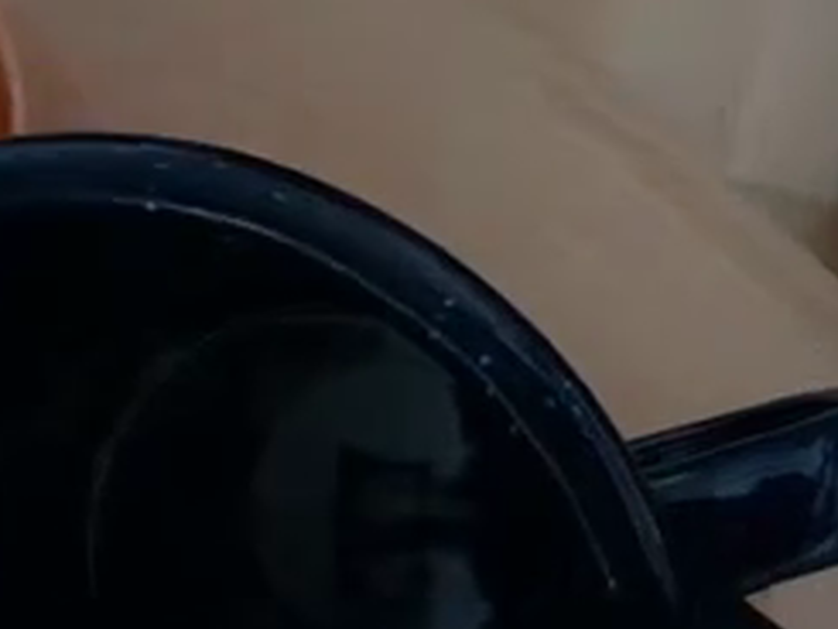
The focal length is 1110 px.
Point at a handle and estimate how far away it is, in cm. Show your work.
Pixel: (781, 480)
Edge pixels: (759, 405), (806, 573)
Span in the image = sqrt((806 - 759)^2 + (573 - 405)^2) = 174 px
Actual span: about 1.8 cm
Depth = focal length * actual span / span in the image = 1110 * 1.8 / 174 = 11.5 cm
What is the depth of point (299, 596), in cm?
14.9
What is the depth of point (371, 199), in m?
0.31
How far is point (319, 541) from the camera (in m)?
0.15
